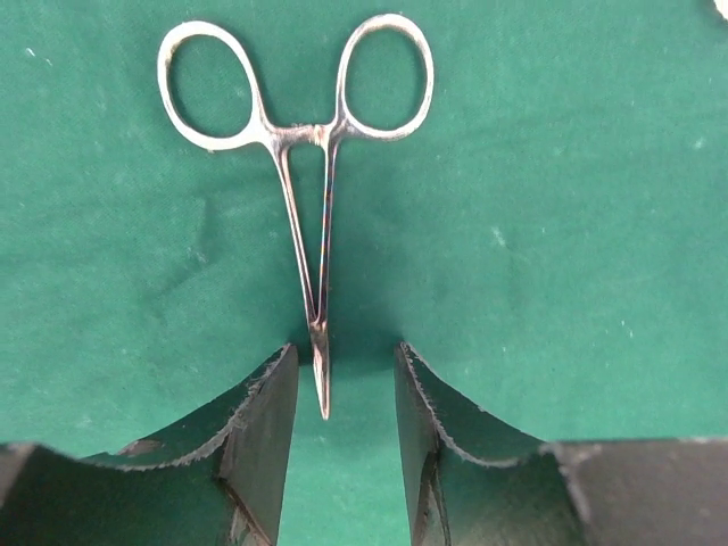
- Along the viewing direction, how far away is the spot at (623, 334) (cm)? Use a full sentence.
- The distance between the lens and the spot at (623, 334) is 15.3 cm.
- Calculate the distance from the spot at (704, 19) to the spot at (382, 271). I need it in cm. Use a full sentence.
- The distance from the spot at (704, 19) to the spot at (382, 271) is 10.3 cm.
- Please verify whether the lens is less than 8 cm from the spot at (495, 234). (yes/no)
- No
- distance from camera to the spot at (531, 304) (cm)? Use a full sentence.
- Measured from the camera, the spot at (531, 304) is 14.5 cm away.
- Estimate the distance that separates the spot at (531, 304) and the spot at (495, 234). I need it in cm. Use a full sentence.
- A string stretched from the spot at (531, 304) to the spot at (495, 234) would measure 2.9 cm.
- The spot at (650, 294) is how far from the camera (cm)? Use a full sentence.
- The z-distance from the camera to the spot at (650, 294) is 14.6 cm.
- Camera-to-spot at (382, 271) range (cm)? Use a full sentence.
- The distance from the camera to the spot at (382, 271) is 13.6 cm.
